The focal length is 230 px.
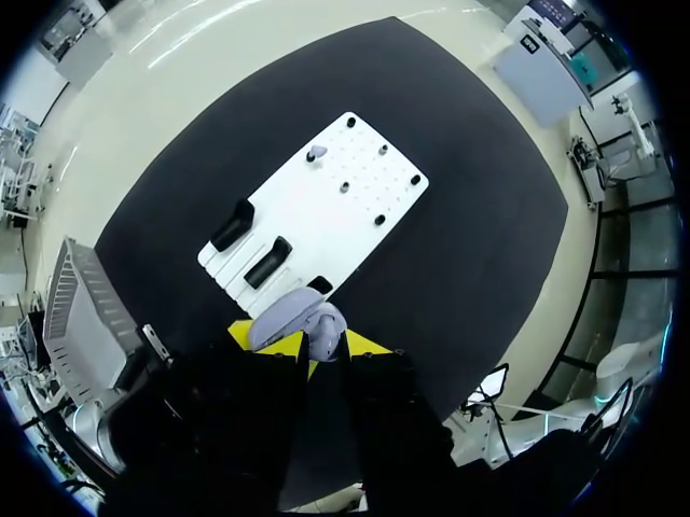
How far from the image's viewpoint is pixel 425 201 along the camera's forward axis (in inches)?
11.72

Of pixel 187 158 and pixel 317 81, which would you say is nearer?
pixel 187 158

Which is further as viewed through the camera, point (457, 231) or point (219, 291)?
point (457, 231)

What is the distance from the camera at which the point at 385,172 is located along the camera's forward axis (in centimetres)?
28.7

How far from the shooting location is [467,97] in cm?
32.5

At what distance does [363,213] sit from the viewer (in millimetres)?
282

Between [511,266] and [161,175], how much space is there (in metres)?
0.60

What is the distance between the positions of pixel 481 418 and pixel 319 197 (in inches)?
45.15

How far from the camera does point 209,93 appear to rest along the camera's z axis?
27.9 centimetres

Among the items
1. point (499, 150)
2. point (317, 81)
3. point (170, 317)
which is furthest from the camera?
point (499, 150)

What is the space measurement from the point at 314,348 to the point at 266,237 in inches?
7.36

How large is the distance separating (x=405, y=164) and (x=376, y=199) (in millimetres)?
72

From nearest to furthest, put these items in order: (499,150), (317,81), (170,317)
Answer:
(170,317)
(317,81)
(499,150)

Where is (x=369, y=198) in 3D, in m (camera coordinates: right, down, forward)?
(0.047, -0.068, 0.284)

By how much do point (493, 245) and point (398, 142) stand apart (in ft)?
0.74

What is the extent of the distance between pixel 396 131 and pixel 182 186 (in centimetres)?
32.4

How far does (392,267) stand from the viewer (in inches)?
11.32

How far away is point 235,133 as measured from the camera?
27.9 centimetres

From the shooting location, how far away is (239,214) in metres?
0.24

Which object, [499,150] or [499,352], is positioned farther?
[499,150]

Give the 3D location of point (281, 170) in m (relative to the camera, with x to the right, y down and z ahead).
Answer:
(-0.065, -0.104, 0.276)

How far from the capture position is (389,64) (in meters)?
0.31

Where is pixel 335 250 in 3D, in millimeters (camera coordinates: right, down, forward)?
(4, -2, 277)
